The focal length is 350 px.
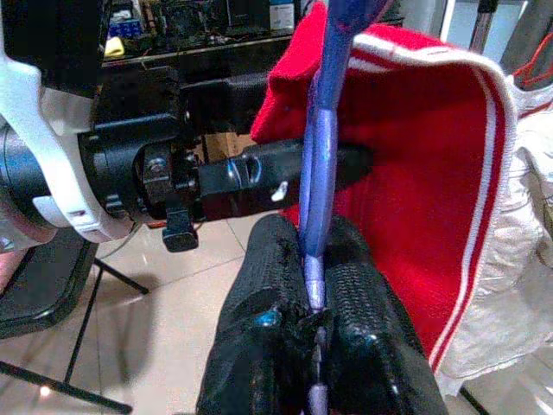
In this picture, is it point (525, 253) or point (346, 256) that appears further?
point (525, 253)

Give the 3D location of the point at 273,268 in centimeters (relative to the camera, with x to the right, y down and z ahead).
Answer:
(0.0, 1.3, 6.7)

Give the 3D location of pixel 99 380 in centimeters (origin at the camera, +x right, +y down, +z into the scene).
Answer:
(-45.1, 45.8, 89.3)

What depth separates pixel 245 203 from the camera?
0.429 ft

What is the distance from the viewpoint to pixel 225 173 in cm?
12.7

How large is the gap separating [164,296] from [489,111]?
1.05 meters

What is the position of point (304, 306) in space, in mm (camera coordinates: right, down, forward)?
(5, 19, 63)

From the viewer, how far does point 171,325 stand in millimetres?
962

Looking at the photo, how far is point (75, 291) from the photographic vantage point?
0.77 meters

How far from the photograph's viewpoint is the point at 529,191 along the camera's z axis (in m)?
0.41

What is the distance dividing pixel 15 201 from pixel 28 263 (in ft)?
2.77

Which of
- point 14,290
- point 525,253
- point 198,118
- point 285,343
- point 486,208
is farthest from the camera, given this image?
point 14,290

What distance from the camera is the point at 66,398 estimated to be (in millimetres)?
874

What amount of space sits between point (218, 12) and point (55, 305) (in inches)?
36.90

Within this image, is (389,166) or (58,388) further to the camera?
(58,388)

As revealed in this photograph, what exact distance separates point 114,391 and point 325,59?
1.04 metres

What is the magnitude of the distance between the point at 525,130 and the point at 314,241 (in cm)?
43.8

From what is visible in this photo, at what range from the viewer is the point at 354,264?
0.07 m

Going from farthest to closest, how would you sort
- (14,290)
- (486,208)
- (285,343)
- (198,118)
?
1. (14,290)
2. (198,118)
3. (486,208)
4. (285,343)

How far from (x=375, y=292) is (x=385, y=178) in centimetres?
7.7

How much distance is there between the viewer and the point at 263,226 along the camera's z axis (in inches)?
3.20

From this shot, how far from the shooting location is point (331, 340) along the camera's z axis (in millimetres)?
61

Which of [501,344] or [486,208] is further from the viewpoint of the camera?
[501,344]
